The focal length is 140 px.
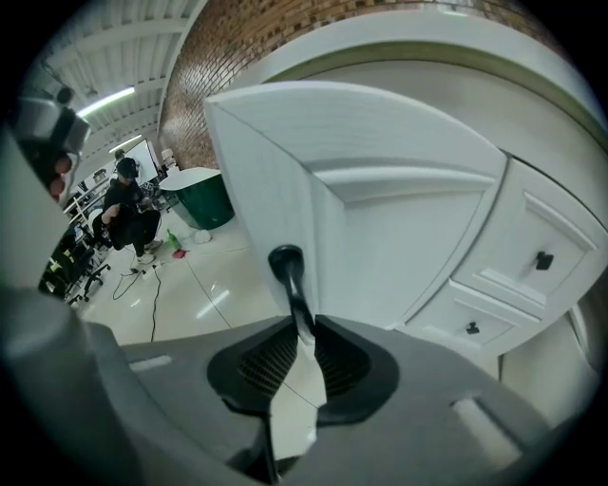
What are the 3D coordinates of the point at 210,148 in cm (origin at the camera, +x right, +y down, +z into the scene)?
(-112.1, -113.4, 133.6)

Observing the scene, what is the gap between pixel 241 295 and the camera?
72.5 centimetres

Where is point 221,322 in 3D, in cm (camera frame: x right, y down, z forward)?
(-41.7, 39.0, 61.0)

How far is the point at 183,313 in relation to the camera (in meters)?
0.642

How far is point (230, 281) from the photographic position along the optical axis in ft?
2.655

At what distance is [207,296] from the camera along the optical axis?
73.0 cm

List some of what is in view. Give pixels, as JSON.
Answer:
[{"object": "cabinet door", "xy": [380, 237]}]

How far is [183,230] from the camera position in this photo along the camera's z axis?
1459mm

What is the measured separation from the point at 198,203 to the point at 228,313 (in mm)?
1111

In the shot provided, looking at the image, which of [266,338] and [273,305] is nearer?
[266,338]

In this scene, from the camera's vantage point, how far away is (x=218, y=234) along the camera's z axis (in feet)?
4.162

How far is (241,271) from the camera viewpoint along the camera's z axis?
2.839ft

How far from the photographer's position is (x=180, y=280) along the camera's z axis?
2.754ft

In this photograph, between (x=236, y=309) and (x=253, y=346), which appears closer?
(x=253, y=346)

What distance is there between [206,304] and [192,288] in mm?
209

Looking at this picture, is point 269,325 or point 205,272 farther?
point 205,272

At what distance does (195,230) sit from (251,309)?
4.367 feet

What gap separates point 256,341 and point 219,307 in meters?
0.803
